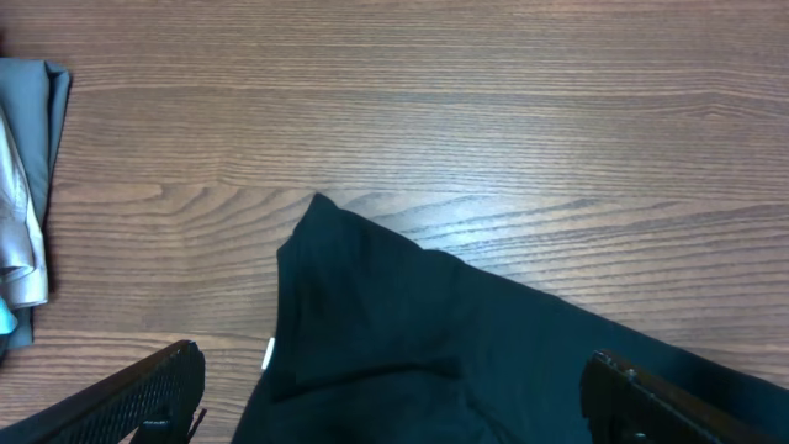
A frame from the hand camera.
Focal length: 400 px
Input: Tell me the sideways offset of the dark fabric @ 432,353 relative to the end effector. Measure in centimeters.
Output: Just about 3.0 cm right.
Input: If I'm looking through this camera, how far away is the dark fabric @ 432,353? Measure in centimeters.
Output: It's about 32.4 cm away.
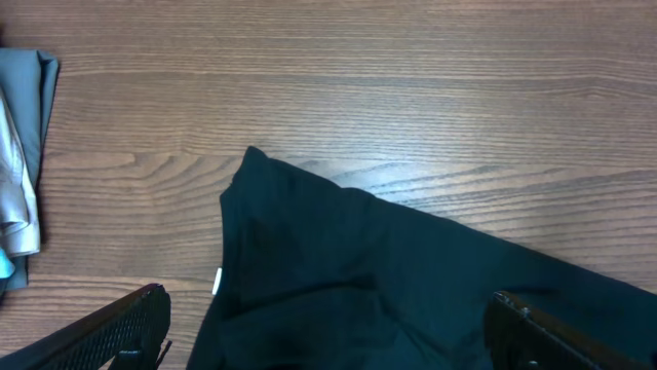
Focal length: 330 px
Input: Tell me the sideways offset of the fabric @ 361,281 relative to the end effector. Measure in centimeters.
Output: Just about 3.2 cm right.
Input: If I'm looking through this camera, how far away is the fabric @ 361,281? Measure in centimeters.
Output: It's about 32.7 cm away.
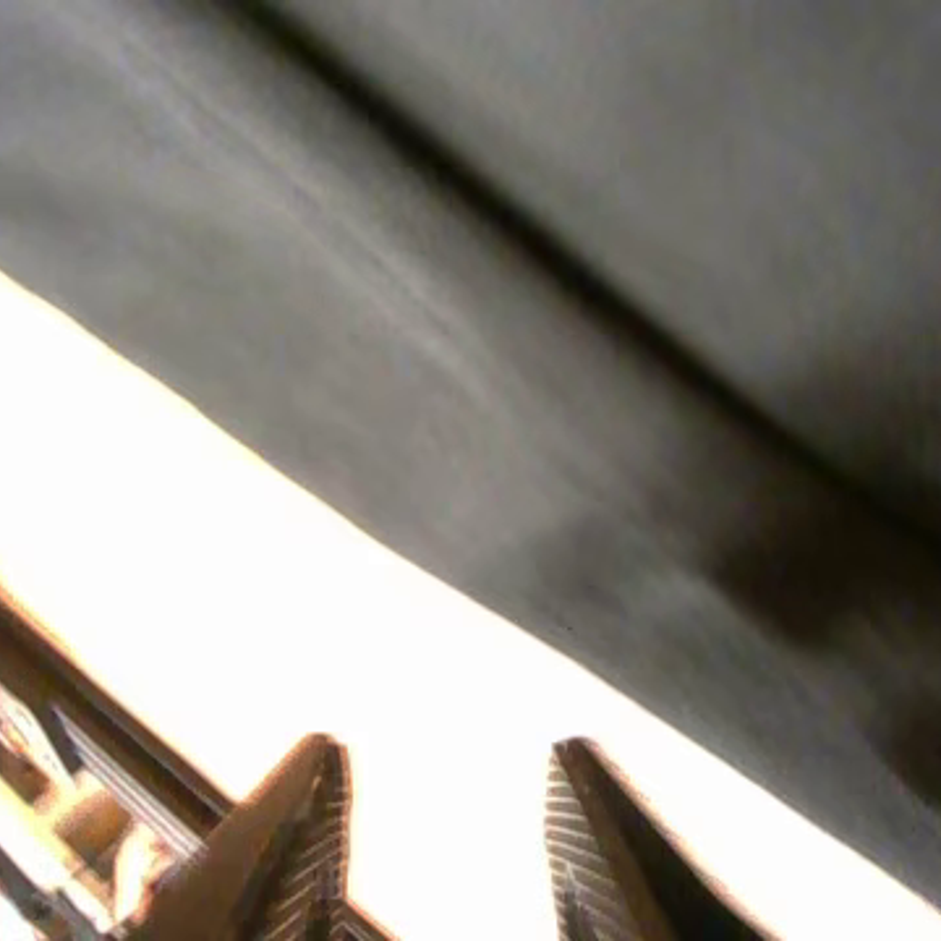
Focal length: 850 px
Input: Tell me the sideways offset of the dark fabric @ 309,343 relative to the end effector. Measure in centimeters.
Output: Just about 2.3 cm left.
Input: If I'm looking through this camera, how far away is the dark fabric @ 309,343? Measure in centimeters.
Output: It's about 14.1 cm away.
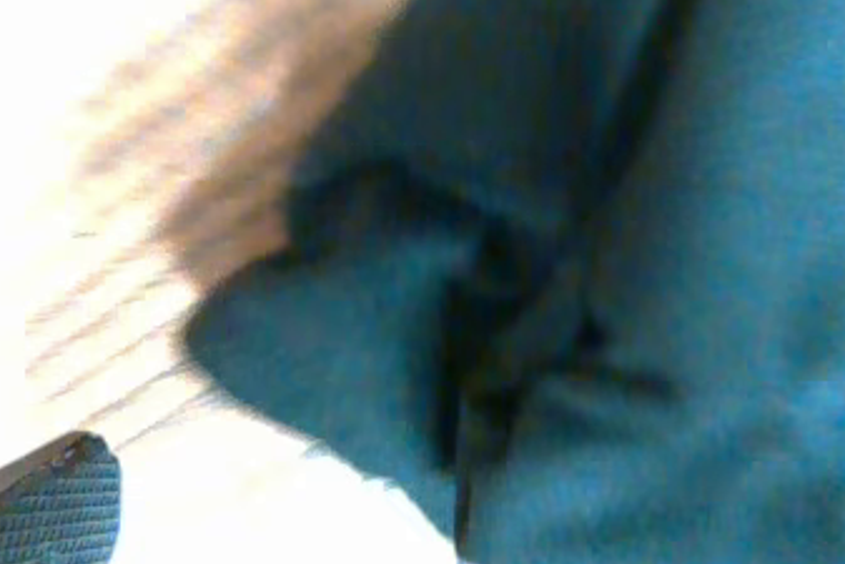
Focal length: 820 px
Input: Tell me the sideways offset of the dark fabric @ 811,204 relative to the end effector. Measure in centimeters.
Output: Just about 4.9 cm right.
Input: If I'm looking through this camera, how far away is the dark fabric @ 811,204? Measure in centimeters.
Output: It's about 13.0 cm away.
